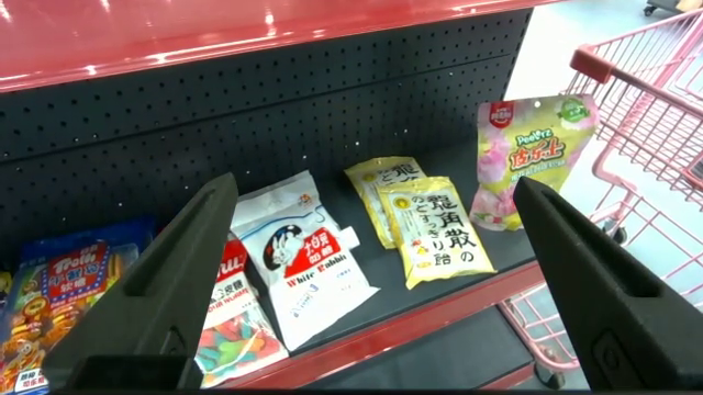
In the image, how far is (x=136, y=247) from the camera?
0.514 meters

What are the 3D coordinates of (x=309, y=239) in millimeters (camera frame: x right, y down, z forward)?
(-59, 51, 508)

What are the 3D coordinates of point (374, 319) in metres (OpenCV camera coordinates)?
(0.030, 0.154, 0.476)

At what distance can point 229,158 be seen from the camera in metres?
0.560

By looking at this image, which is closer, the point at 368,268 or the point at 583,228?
the point at 583,228

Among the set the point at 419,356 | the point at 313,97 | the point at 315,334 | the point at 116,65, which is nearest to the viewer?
the point at 116,65

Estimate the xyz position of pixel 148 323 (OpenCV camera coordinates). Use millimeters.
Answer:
(-41, 24, 72)

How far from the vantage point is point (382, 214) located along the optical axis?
57.8 centimetres

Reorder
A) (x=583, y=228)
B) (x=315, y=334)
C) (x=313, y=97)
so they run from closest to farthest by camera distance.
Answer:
(x=583, y=228) < (x=315, y=334) < (x=313, y=97)

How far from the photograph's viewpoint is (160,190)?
0.550 m

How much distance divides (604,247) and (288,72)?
486 mm

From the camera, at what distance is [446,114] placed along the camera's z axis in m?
0.674

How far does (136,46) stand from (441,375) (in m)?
0.848

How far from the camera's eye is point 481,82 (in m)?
0.655

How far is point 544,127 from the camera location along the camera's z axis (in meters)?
0.494

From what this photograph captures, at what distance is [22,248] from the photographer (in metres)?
0.515

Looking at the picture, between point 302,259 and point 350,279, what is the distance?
0.071m

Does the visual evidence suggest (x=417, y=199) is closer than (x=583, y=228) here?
No

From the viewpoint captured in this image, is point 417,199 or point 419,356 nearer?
point 417,199

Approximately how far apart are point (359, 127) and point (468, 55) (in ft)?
0.722

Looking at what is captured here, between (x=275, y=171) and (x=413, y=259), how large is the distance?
273 mm

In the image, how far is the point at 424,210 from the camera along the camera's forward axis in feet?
1.874

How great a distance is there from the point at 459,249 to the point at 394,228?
99 millimetres
